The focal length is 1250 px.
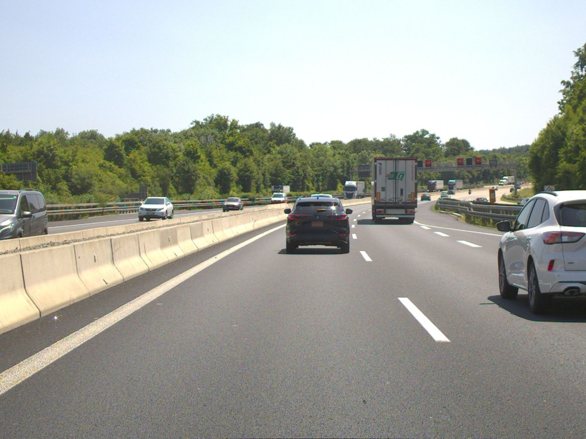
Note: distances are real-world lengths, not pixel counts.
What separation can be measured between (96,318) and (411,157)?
59.3 meters

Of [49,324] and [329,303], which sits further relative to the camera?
[329,303]

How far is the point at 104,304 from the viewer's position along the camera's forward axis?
17893 millimetres

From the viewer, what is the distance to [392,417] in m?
8.76

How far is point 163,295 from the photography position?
19585mm

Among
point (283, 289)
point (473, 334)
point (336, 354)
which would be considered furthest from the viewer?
point (283, 289)

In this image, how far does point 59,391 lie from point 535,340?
5.80 metres

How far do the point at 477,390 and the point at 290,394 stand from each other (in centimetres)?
149

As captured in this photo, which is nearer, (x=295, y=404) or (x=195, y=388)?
(x=295, y=404)

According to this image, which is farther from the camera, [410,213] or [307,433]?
[410,213]

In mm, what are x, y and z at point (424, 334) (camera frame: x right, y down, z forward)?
(1484, 1298, 14168)

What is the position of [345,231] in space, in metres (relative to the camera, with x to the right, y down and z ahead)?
(1.42, 0.31, 34.07)

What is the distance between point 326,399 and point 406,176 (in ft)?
214

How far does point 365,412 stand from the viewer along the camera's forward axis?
899 centimetres

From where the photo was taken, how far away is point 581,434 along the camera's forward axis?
317 inches

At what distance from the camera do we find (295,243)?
34279 mm

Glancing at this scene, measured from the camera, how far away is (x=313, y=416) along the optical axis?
29.1 feet

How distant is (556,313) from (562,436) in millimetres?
7249

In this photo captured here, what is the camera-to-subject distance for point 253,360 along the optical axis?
11.9m

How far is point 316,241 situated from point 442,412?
2477 cm

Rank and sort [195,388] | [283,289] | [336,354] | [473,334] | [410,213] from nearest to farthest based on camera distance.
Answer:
1. [195,388]
2. [336,354]
3. [473,334]
4. [283,289]
5. [410,213]

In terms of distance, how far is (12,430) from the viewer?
8216mm

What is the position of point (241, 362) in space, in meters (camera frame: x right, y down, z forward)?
(-0.47, 1.30, 11.50)
